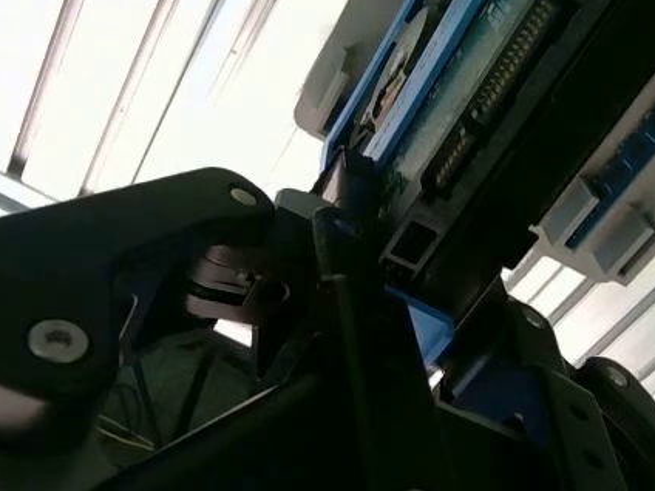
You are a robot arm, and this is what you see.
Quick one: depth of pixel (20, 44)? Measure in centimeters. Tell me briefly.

Depth: 31.9 cm.

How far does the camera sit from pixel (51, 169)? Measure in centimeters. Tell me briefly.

Around 35.4 cm.

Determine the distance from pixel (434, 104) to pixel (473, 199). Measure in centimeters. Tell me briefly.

About 2.8 cm.

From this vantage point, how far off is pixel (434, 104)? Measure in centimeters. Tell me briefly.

12.7 cm, roughly.

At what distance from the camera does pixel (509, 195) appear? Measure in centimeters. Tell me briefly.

The camera is 10.7 cm from pixel (509, 195).

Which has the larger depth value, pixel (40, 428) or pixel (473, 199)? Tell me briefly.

The more distant is pixel (473, 199).

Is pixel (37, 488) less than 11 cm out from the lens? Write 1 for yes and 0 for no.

1

